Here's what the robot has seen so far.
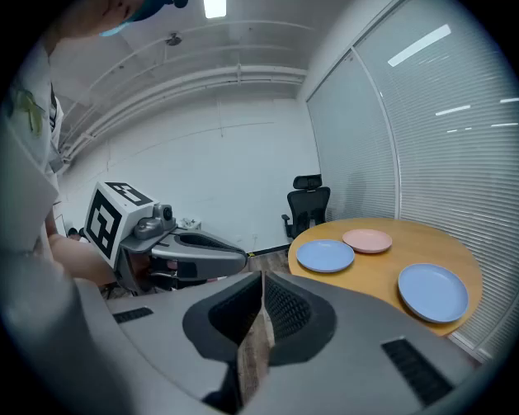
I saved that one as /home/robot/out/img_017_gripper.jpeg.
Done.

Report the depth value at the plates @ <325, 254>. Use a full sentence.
From the lens, the plates @ <325, 254> are about 1.8 feet away.
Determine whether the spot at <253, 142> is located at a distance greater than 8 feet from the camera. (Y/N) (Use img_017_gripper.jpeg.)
N
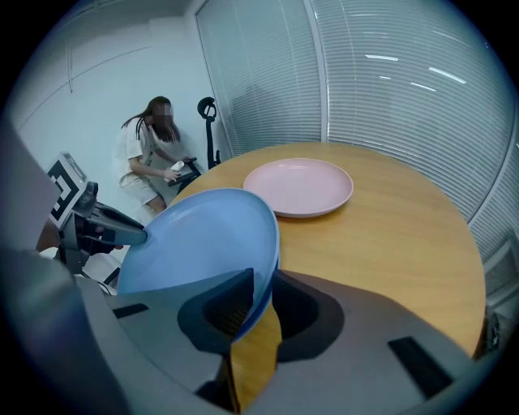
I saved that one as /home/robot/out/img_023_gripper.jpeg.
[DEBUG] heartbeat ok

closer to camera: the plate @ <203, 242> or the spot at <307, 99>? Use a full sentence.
Between the plate @ <203, 242> and the spot at <307, 99>, the one more in the foreground is the plate @ <203, 242>.
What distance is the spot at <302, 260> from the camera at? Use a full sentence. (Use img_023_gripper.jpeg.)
The z-distance from the camera to the spot at <302, 260> is 0.6 feet.
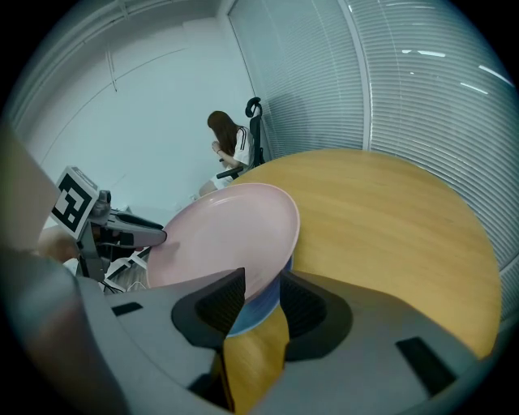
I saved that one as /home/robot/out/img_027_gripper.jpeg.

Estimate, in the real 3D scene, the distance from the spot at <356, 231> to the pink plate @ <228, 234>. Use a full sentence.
Between the spot at <356, 231> and the pink plate @ <228, 234>, the distance is 0.8 feet.
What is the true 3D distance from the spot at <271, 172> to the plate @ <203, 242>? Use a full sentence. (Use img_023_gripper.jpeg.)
distance from the spot at <271, 172> to the plate @ <203, 242> is roughly 0.9 feet
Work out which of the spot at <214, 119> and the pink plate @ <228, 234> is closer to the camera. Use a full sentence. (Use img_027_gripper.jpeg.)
Between the spot at <214, 119> and the pink plate @ <228, 234>, the one that comes first in depth is the pink plate @ <228, 234>.
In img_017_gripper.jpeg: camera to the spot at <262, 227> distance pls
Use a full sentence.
The spot at <262, 227> has a depth from the camera of 6.7 feet.
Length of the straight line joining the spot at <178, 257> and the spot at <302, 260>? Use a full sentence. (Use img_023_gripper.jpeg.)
The straight-line distance between the spot at <178, 257> and the spot at <302, 260> is 0.6 feet.
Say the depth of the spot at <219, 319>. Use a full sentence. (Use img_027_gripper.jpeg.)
The depth at the spot at <219, 319> is 0.2 feet.
